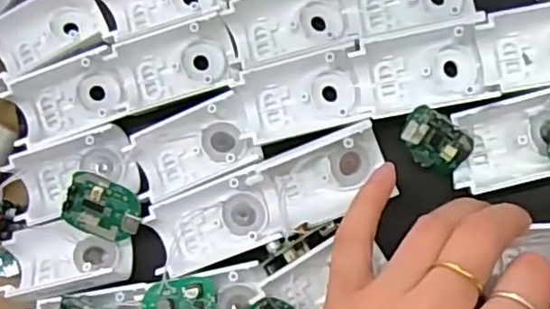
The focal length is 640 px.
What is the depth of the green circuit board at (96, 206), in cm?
28.7
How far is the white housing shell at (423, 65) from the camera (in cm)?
27.6
